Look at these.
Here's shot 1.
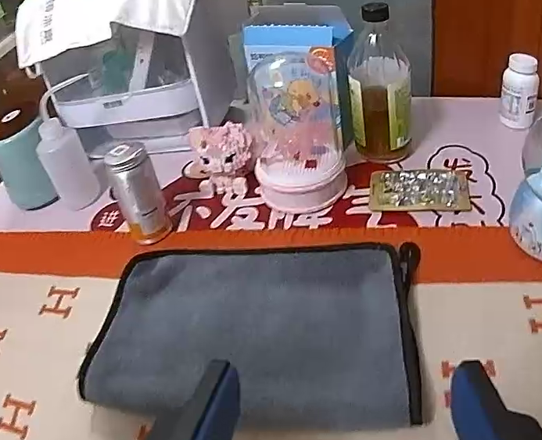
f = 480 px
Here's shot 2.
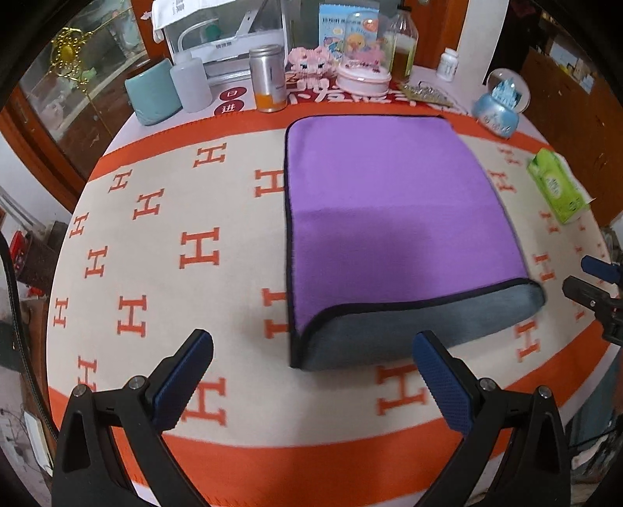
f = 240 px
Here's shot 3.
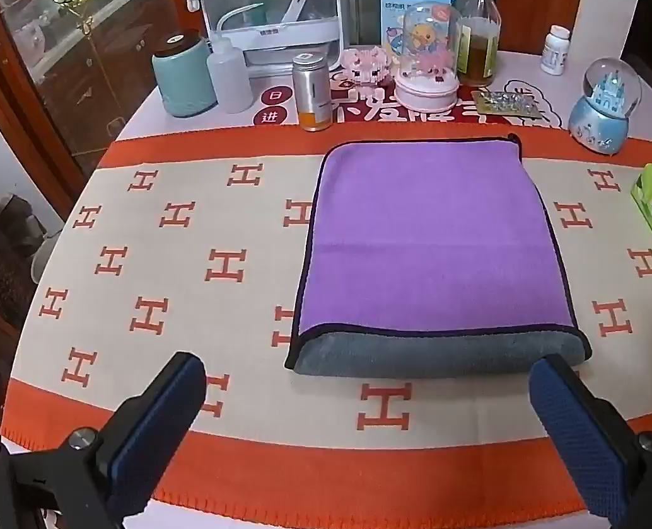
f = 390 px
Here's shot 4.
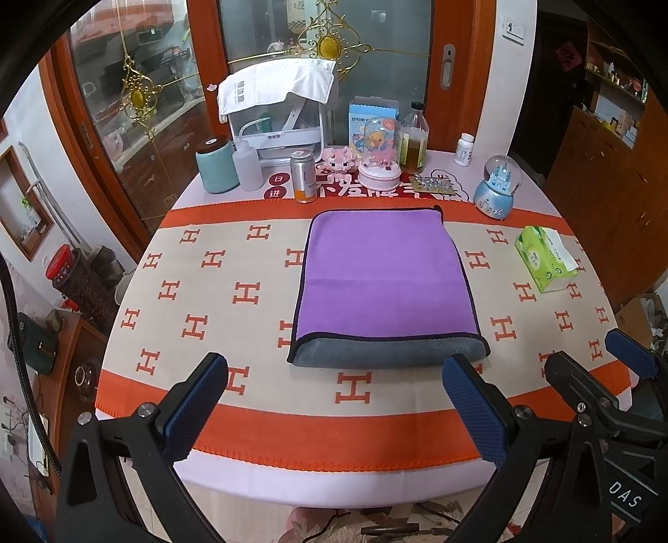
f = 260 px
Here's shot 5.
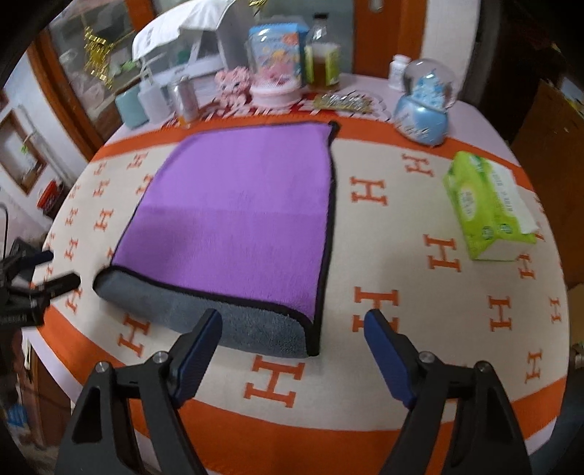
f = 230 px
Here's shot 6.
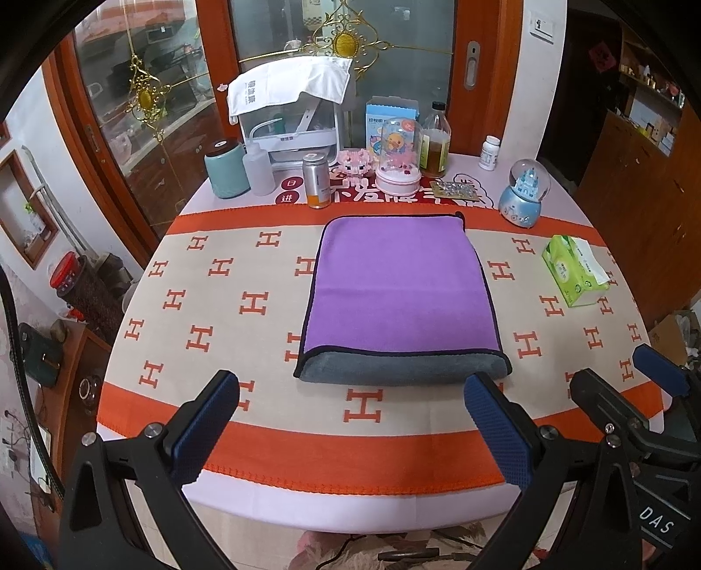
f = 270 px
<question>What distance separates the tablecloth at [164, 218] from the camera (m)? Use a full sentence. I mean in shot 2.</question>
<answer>The camera sees the tablecloth at [164, 218] at a depth of 0.25 metres.</answer>
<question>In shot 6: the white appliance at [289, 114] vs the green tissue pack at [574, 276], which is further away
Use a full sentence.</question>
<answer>Between the white appliance at [289, 114] and the green tissue pack at [574, 276], the one lying at greater depth is the white appliance.</answer>
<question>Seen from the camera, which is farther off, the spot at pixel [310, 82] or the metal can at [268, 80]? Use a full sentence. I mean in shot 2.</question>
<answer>When the spot at pixel [310, 82] and the metal can at [268, 80] are compared by camera distance, the farther is the spot at pixel [310, 82].</answer>
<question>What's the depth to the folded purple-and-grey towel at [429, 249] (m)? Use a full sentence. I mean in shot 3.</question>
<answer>Looking through the camera, the folded purple-and-grey towel at [429, 249] is about 0.42 metres away.</answer>
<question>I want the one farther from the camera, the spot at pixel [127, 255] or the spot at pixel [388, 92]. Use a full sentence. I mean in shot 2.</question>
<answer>Out of the spot at pixel [127, 255] and the spot at pixel [388, 92], the one further from the camera is the spot at pixel [388, 92].</answer>
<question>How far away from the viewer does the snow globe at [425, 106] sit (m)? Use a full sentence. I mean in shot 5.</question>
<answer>The depth at the snow globe at [425, 106] is 0.25 metres.</answer>
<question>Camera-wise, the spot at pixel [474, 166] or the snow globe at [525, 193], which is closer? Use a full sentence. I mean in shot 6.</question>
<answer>Between the snow globe at [525, 193] and the spot at pixel [474, 166], the nearer to the camera turns out to be the snow globe at [525, 193].</answer>
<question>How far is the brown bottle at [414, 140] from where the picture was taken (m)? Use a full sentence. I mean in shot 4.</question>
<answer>The camera is separated from the brown bottle at [414, 140] by 0.55 metres.</answer>
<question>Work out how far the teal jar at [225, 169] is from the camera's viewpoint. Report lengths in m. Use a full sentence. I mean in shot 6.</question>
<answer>The camera is separated from the teal jar at [225, 169] by 0.53 metres.</answer>
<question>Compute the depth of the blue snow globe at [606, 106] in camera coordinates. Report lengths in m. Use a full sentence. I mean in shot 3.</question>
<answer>The depth of the blue snow globe at [606, 106] is 0.44 metres.</answer>
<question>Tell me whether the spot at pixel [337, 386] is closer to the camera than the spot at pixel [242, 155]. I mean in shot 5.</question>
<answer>yes</answer>
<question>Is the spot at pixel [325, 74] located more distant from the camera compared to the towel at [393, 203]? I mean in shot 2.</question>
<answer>yes</answer>
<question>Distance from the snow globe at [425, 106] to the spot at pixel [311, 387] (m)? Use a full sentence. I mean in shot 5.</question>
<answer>The 3D distance between the spot at pixel [311, 387] and the snow globe at [425, 106] comes to 0.40 metres.</answer>
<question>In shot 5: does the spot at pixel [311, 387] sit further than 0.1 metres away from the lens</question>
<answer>yes</answer>
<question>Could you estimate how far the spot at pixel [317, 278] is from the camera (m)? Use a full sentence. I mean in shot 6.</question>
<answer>The camera is separated from the spot at pixel [317, 278] by 0.43 metres.</answer>
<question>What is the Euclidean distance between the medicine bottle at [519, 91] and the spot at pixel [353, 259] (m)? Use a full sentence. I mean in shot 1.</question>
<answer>Going straight from the medicine bottle at [519, 91] to the spot at pixel [353, 259] covers 0.35 metres.</answer>
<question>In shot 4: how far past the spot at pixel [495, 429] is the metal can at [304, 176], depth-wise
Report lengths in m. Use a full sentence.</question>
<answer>Relative to the camera, the metal can at [304, 176] is deeper than the spot at pixel [495, 429] by 0.44 metres.</answer>
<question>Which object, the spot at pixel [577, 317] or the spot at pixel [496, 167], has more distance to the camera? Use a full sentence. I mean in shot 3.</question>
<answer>Out of the spot at pixel [577, 317] and the spot at pixel [496, 167], the one further from the camera is the spot at pixel [496, 167].</answer>
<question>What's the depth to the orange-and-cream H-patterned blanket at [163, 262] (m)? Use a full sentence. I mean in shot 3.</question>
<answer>Along the camera's viewing axis, the orange-and-cream H-patterned blanket at [163, 262] is 0.45 metres out.</answer>
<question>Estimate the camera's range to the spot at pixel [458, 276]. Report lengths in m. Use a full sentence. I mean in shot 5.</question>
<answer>The estimated depth of the spot at pixel [458, 276] from the camera is 0.20 metres.</answer>
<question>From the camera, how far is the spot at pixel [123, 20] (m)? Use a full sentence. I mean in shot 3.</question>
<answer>The spot at pixel [123, 20] appears at a camera distance of 0.74 metres.</answer>
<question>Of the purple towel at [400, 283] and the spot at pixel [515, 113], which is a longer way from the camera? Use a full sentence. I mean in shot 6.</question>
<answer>Seen from the camera, of the purple towel at [400, 283] and the spot at pixel [515, 113] the further one is the spot at pixel [515, 113].</answer>
